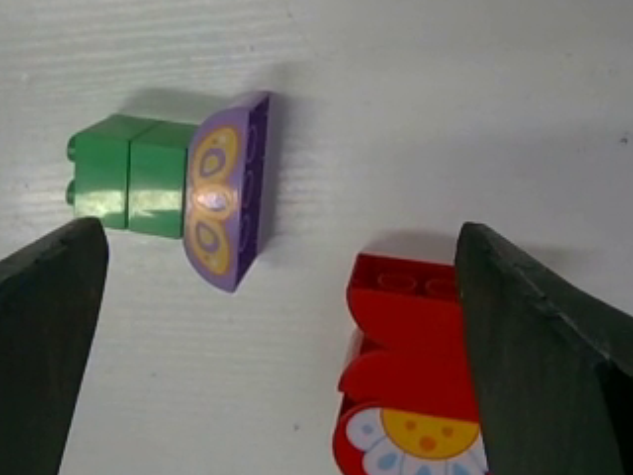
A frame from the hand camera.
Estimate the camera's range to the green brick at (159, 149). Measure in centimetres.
25.1 cm

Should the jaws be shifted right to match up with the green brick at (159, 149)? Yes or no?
no

